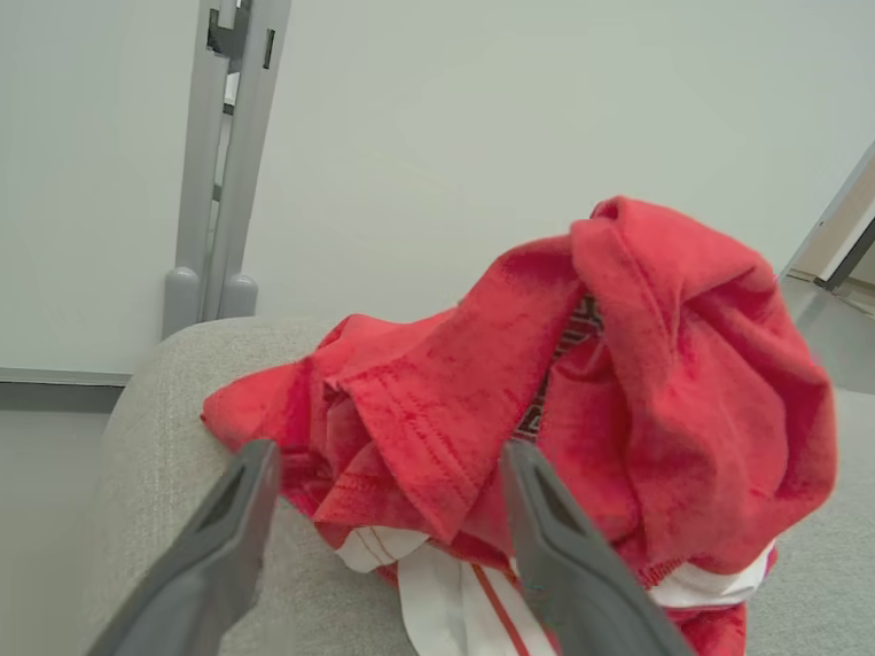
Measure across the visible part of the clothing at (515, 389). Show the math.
Physical size: about 18.6 cm
Endpoints: (335, 328), (825, 496)
Size in the image = sqrt((825 - 335)^2 + (496 - 328)^2) = 518 px
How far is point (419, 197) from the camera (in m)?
0.70
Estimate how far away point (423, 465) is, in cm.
16.6
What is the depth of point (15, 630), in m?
0.51
